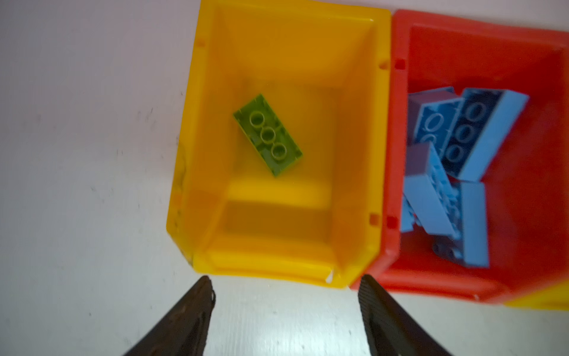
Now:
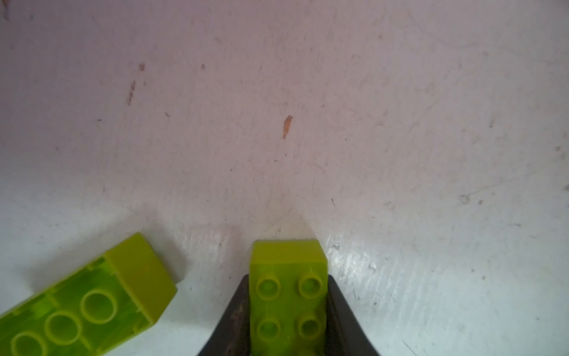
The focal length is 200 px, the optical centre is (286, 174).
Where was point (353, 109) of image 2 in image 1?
out of view
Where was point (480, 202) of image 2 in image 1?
out of view
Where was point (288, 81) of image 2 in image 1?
out of view
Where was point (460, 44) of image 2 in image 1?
out of view
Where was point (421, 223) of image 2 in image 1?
out of view
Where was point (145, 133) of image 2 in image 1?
out of view
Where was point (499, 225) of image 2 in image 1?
out of view
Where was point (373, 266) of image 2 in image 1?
out of view
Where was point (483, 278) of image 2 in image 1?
out of view
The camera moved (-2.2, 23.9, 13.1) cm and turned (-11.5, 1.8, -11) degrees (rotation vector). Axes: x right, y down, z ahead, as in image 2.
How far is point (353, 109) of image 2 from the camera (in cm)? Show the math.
Same point in image 1: out of view, so can't triangulate
Depth ≈ 9.1 cm
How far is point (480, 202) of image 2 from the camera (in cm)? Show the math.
Same point in image 1: out of view, so can't triangulate
Depth ≈ 9.9 cm
